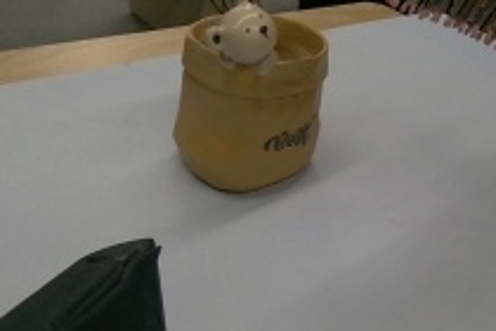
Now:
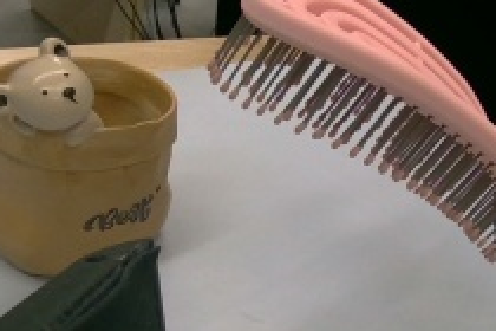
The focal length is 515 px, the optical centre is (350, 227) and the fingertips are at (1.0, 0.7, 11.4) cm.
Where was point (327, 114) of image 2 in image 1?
[484, 19]
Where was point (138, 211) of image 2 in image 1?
[300, 135]
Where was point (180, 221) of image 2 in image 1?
[325, 150]
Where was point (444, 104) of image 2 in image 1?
out of view
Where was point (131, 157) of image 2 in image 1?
[299, 86]
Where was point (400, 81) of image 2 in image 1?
out of view
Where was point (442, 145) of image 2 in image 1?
out of view
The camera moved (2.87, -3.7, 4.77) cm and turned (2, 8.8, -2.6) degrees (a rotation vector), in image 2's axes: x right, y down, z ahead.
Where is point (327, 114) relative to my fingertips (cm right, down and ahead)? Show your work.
Same point in image 1: (484, 19)
Lens distortion: small
With the camera's turn undone = (484, 19) rotated by (-2, -8.8, 2.6) degrees = (409, 49)
Shift in x = 409 − 327 = 82 px
Pixels from centre = 409 − 350 = 59 px
Depth = (focal length × move right − pixels from centre × move ahead) / shift = (515 × 2.87 − 59 × 4.77) / 82 = (1478.05 − 281.43) / 82 = 1196.62 / 82 = 14.6 cm
Right of the camera = (x − centre x) × depth / focal length = (327 − 350) × 14.6 / 515 = -0.7 cm
Down from the camera = (y − centre y) × depth / focal length = (114 − 227) × 14.6 / 515 = -3.2 cm
From the fingertips = (right, down, depth) − fingertips = (-0.7, -3.2, 14.6) − (1.0, 0.7, 11.4) = (-1.7, -3.9, 3.2) cm
If I closed now, would that point be between the fingertips? no
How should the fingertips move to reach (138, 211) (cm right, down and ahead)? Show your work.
Same point in image 1: (300, 135)
Lens distortion: small
With the camera's turn undone = (300, 135) rotated by (-2, -8.8, 2.6) degrees = (223, 147)
Shift in x = 223 − 138 = 85 px
Pixels from centre = 223 − 350 = -127 px
Depth = (focal length × move right − pixels from centre × move ahead) / shift = (515 × 2.87 − (-127) × 4.77) / 85 = (1478.05 − (-605.79)) / 85 = 2083.84 / 85 = 24.5 cm
Right of the camera = (x − centre x) × depth / focal length = (138 − 350) × 24.5 / 515 = -10.1 cm
Down from the camera = (y − centre y) × depth / focal length = (211 − 227) × 24.5 / 515 = -0.8 cm
From the fingertips = (right, down, depth) − fingertips = (-10.1, -0.8, 24.5) − (1.0, 0.7, 11.4) = (-11.1, -1.5, 13.1) cm
If I closed now, would that point be between the fingertips? no
